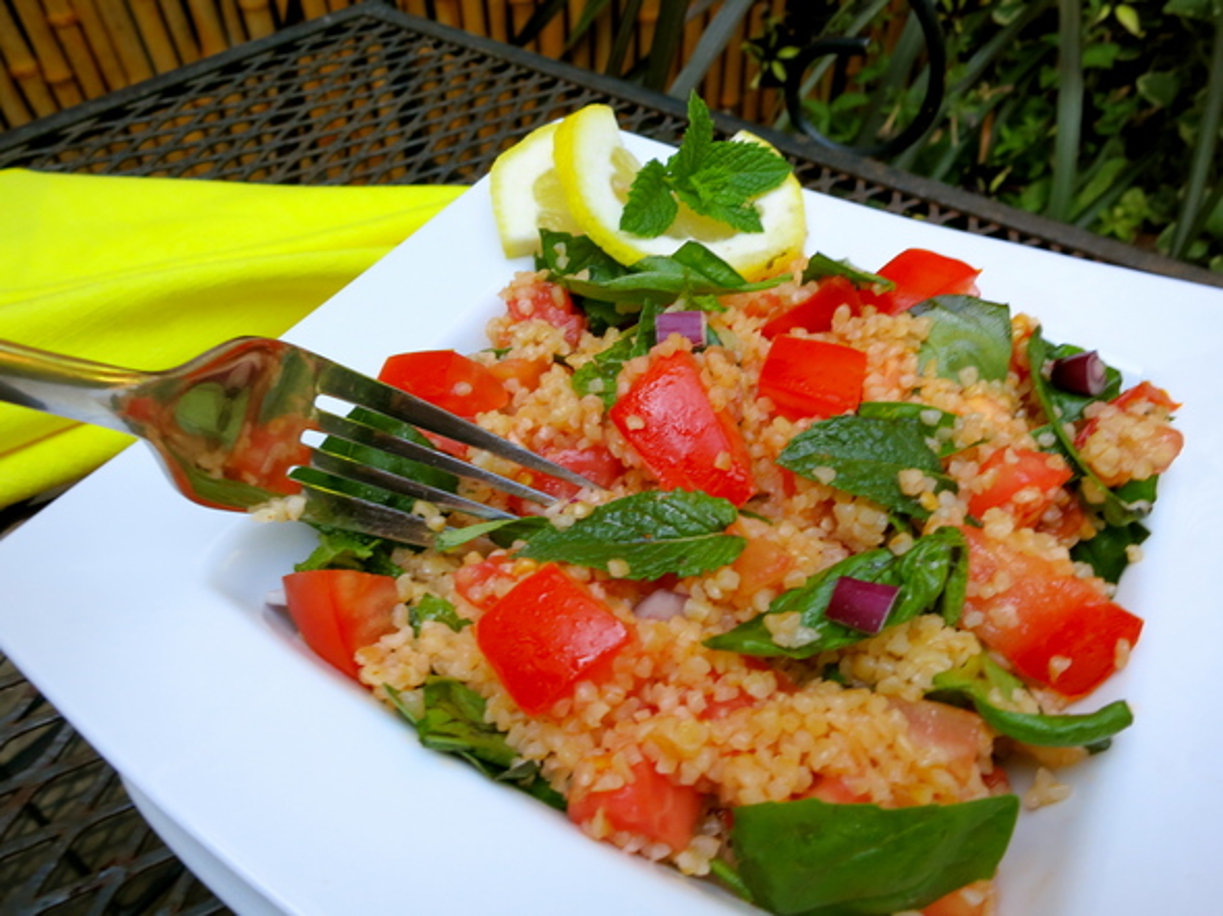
Looking at the fork tine located at (x=430, y=417) and the mint sprig located at (x=703, y=181), the camera sits closer to the fork tine.
Measured from the camera, the green spinach leaf located at (x=813, y=597) is 19 cm away.
The estimated depth of point (x=40, y=459) from the camera is 25 cm.
From the lens, the diced tomato located at (x=1045, y=618) is about 19 cm away.
Straight-line distance, the diced tomato located at (x=1045, y=618) to the chopped red onion located at (x=861, y=604): 3 cm.
